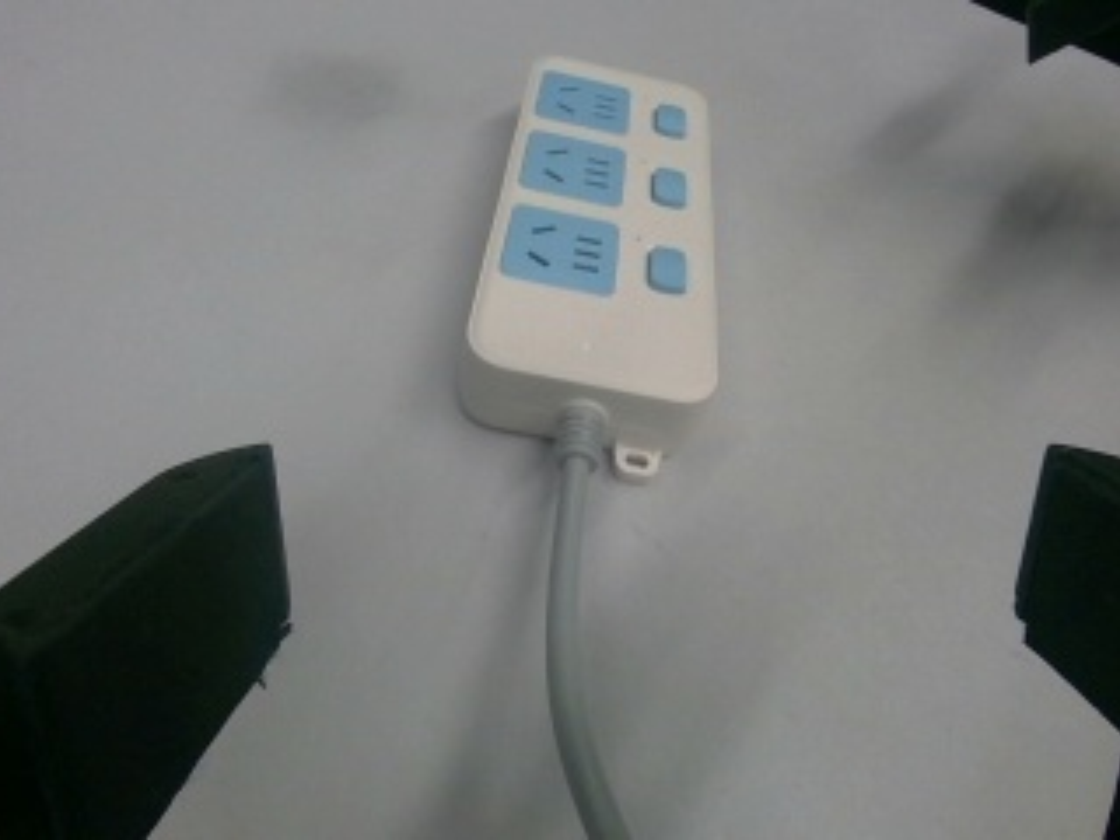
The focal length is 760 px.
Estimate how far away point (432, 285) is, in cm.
25.3
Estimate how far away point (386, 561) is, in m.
0.194
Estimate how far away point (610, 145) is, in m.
0.267
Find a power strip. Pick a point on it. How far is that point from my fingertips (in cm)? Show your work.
Where the fingertips would meet: pixel (645, 470), depth ≈ 11.4 cm
Power strip: pixel (593, 302), depth ≈ 21.9 cm
Forward = object depth - fingertip depth = 21.9 - 11.4 = 10.5 cm
Right of the fingertips ≈ -0.6 cm
Down from the fingertips ≈ -4.1 cm
Total distance = √(forward² + right² + down²) = √(10.5² + (-0.6)² + (-4.1)²) = 11.3 cm
